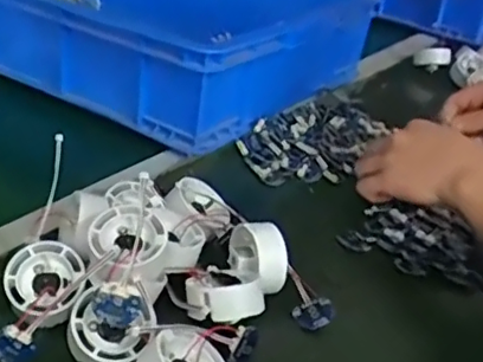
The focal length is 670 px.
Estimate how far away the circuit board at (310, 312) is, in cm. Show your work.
Edge pixels: (293, 320), (333, 305)
Real size ≈ 3.1 cm
Size in pixels = sqrt((333 - 293)^2 + (320 - 305)^2) = 43 px
Distance = focal length * real size / size in pixels = 670 * 3.1 / 43 = 48.3 cm
